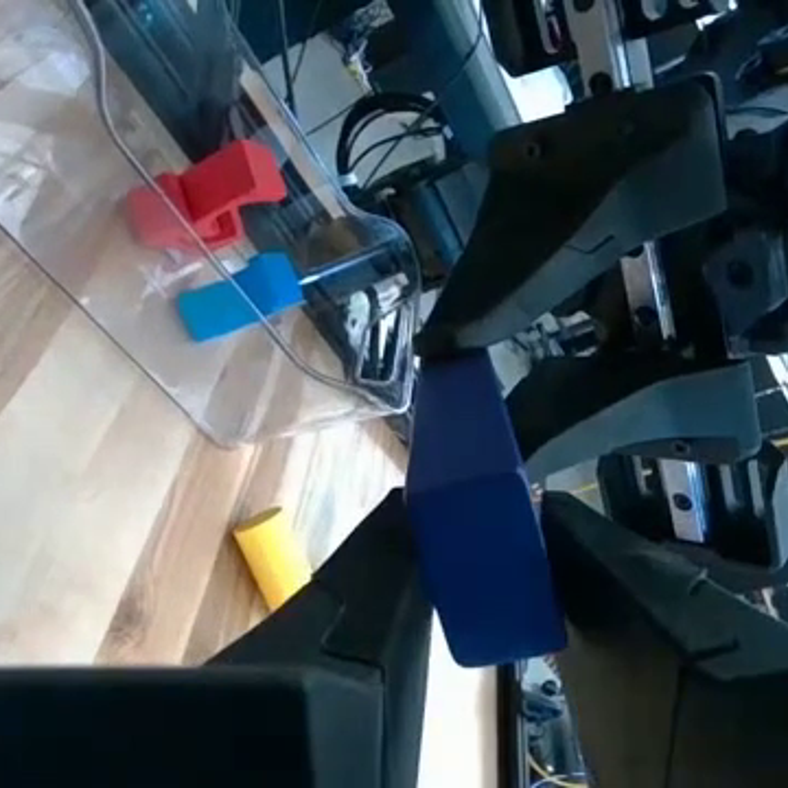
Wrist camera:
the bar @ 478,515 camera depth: 87 mm
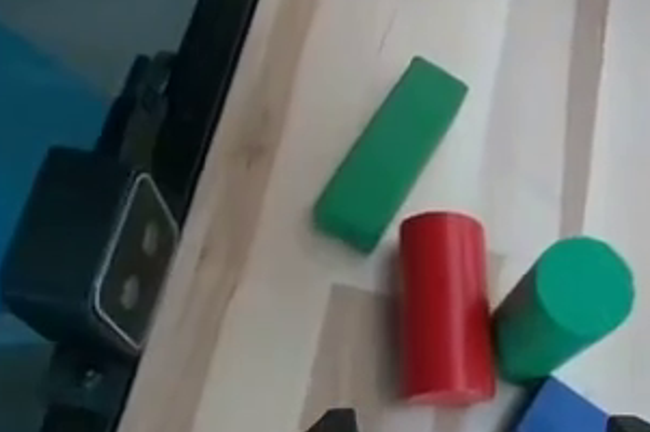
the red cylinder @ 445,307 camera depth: 221 mm
